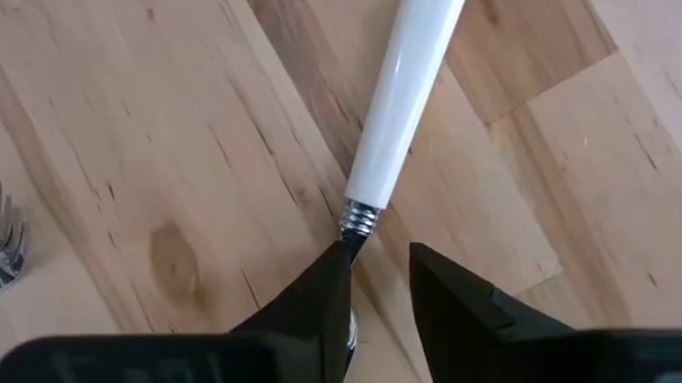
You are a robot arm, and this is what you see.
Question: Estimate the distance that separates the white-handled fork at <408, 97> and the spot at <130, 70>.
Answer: 9.3 cm

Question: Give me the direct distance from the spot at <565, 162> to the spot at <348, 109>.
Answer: 6.6 cm

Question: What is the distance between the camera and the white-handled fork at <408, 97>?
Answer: 10.3 cm

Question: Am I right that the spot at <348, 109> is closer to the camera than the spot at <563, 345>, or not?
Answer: No

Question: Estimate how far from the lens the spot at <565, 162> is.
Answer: 10.5 cm

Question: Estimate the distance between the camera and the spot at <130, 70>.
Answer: 12.3 cm

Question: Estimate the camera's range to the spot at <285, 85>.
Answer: 11.6 cm

